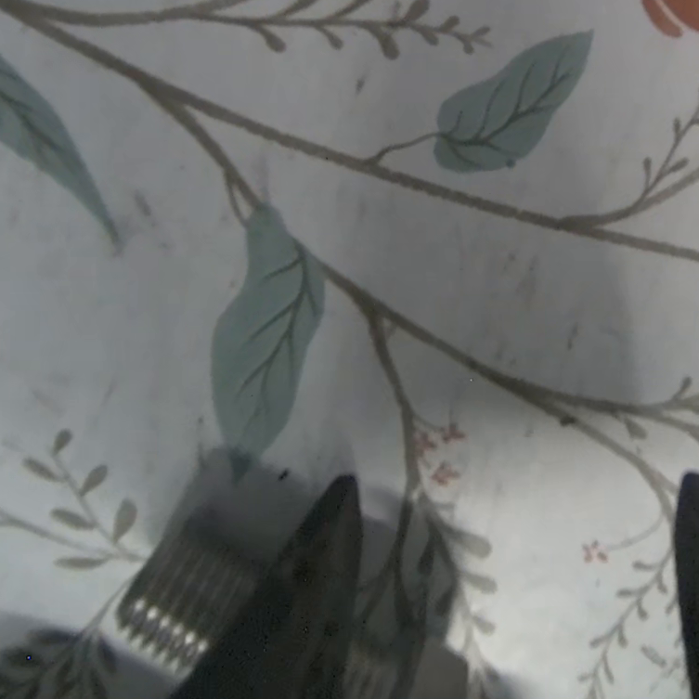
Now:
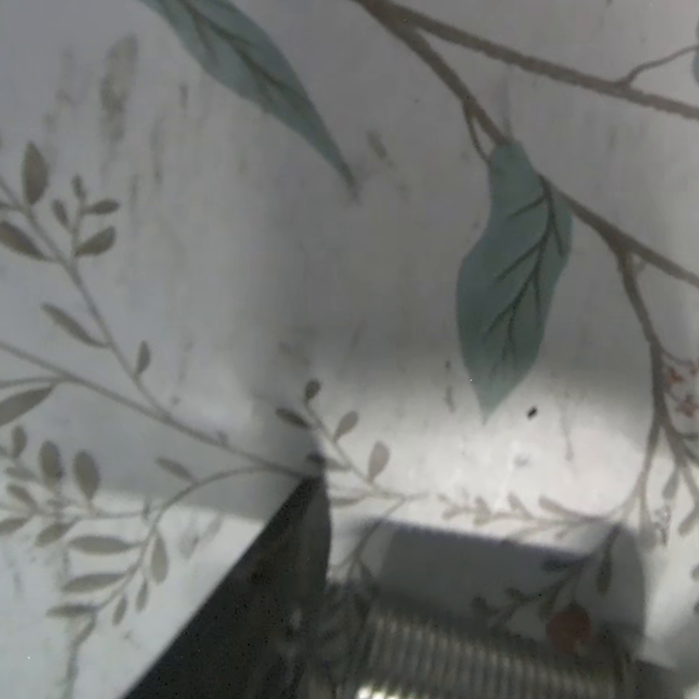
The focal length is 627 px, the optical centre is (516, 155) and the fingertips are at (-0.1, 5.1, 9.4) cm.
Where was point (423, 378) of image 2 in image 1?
[175, 433]
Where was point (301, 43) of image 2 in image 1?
[78, 111]
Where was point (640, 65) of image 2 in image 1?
[388, 146]
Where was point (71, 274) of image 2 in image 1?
out of view
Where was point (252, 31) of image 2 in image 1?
[35, 98]
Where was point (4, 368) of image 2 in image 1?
out of view
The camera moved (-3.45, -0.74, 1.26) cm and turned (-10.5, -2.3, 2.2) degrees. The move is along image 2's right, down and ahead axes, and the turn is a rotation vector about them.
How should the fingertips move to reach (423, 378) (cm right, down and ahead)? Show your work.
Same point in image 1: (175, 433)
Lens distortion: small
Without the rotation = (175, 433) rotated by (10.5, 2.3, -2.2) degrees = (234, 312)
Parallax in x = 234 - 423 = -189 px
Pixels from centre = 234 - 516 = -282 px
Depth = (focal length * move right - pixels from centre * move ahead) / parallax = (627 * (-3.45) - (-282) * 1.26) / (-189) = (-2163.15 - (-355.32)) / (-189) = -1807.83 / (-189) = 9.6 cm
Right of the camera ≈ -1.4 cm
Down from the camera ≈ 3.2 cm
Offset = (right, down, depth) - fingertips = (-1.4, 3.2, 9.6) - (-0.1, 5.1, 9.4) = (-1.3, -1.9, 0.2) cm
Between the fingers? maybe
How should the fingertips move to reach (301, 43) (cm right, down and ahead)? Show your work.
Same point in image 1: (78, 111)
Lens distortion: small
Without the rotation = (78, 111) rotated by (10.5, 2.3, -2.2) degrees = (100, 12)
Parallax in x = 100 - 301 = -201 px
Pixels from centre = 100 - 516 = -416 px
Depth = (focal length * move right - pixels from centre * move ahead) / parallax = (627 * (-3.45) - (-416) * 1.26) / (-201) = (-2163.15 - (-524.16)) / (-201) = -1638.99 / (-201) = 8.2 cm
Right of the camera = (x - centre x) * depth / focal length = (301 - 516) * 8.2 / 627 = -2.8 cm
Down from the camera = (y - centre y) * depth / focal length = (43 - 155) * 8.2 / 627 = -1.5 cm
Offset = (right, down, depth) - fingertips = (-2.8, -1.5, 8.2) - (-0.1, 5.1, 9.4) = (-2.7, -6.6, -1.2) cm
Between the fingers? no
